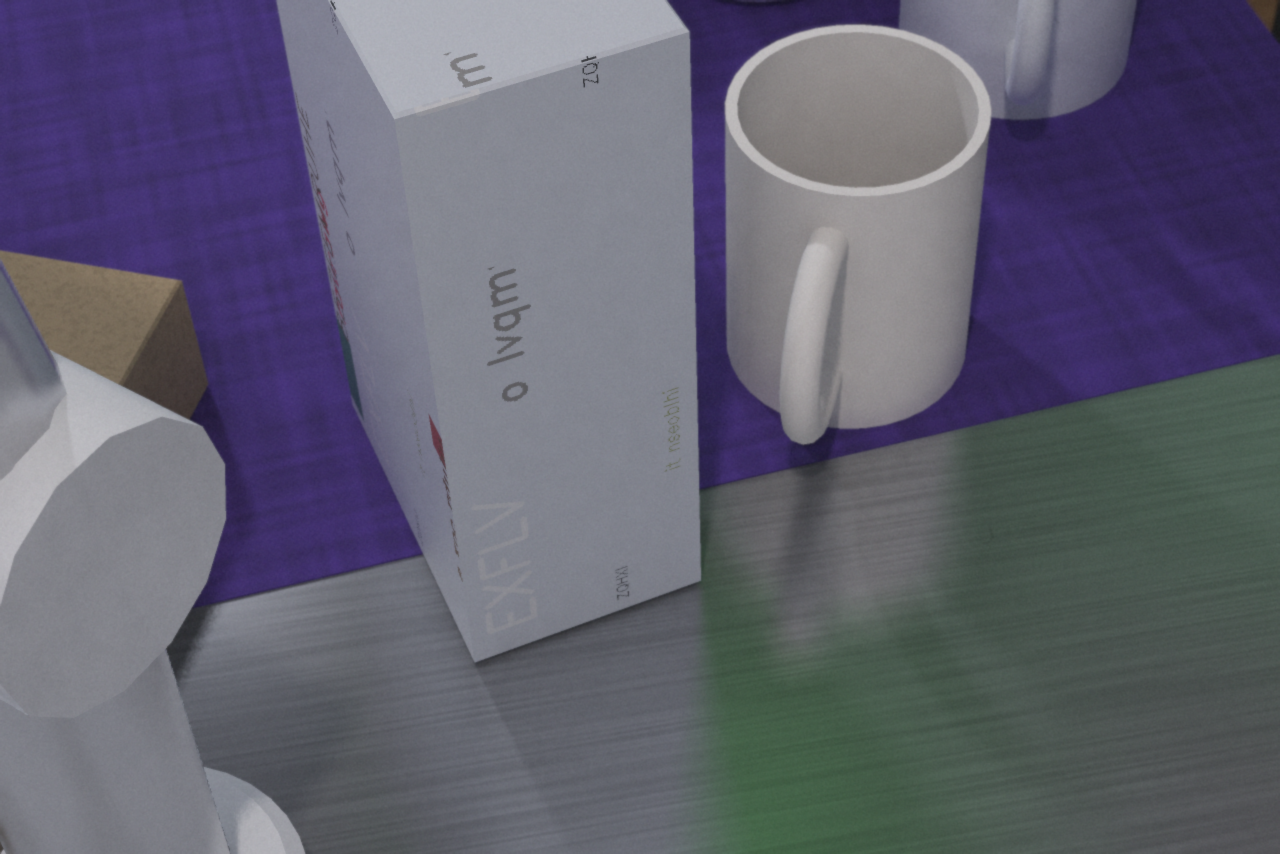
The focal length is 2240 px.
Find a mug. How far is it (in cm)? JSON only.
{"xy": [849, 236], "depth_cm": 55.0}
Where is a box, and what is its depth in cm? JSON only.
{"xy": [515, 289], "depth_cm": 46.9}
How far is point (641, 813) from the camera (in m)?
0.523
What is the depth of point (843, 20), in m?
0.719
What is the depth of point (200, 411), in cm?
61.3
